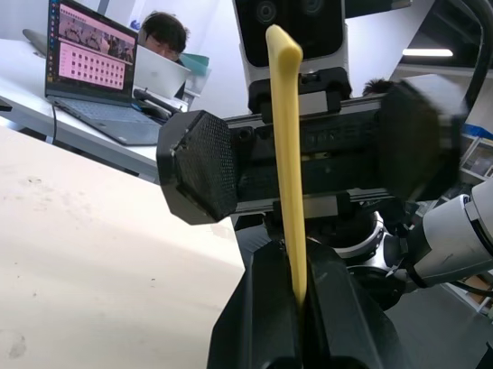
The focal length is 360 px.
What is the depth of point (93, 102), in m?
0.954
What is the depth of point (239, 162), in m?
0.143
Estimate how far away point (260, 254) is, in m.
0.079
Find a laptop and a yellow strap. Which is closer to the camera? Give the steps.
Laptop: at (92, 51), depth ≈ 91.7 cm
Yellow strap: at (284, 53), depth ≈ 6.0 cm
Depths: 6.0 < 91.7
Closer to the camera: yellow strap
